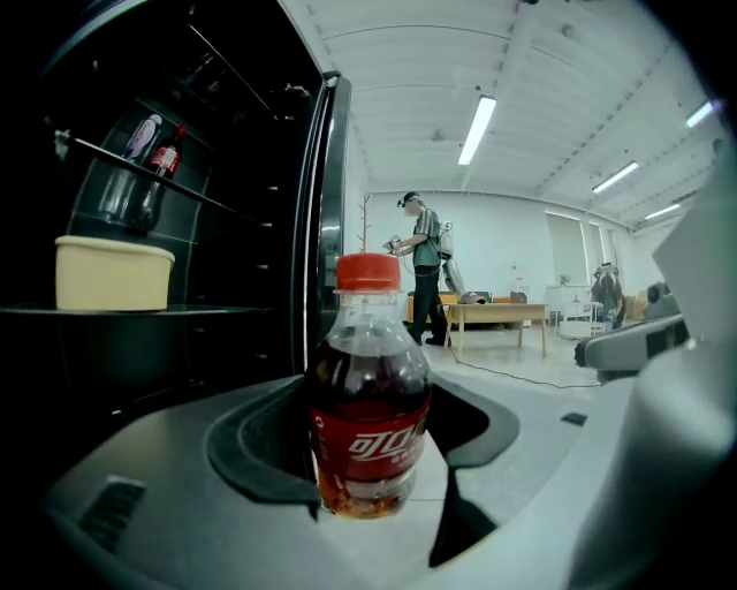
The soda bottle at column 370, row 402 has a depth from the camera of 7 centimeters.
The picture puts pixel column 476, row 220 at a depth of 299 centimeters.
Looking through the camera, pixel column 365, row 279 is about 9 centimeters away.
The range from the camera to pixel column 328, row 198 is 27 centimeters.
The distance from the soda bottle at column 370, row 402 to pixel column 328, row 198 is 29 centimeters.
The actual distance between pixel column 476, row 220 and pixel column 419, row 160 is close to 160 centimeters.
The range from the camera to pixel column 498, row 325 is 261 centimeters.
Comparing pixel column 419, row 160 and pixel column 445, row 254, the more distant object is pixel column 419, row 160.
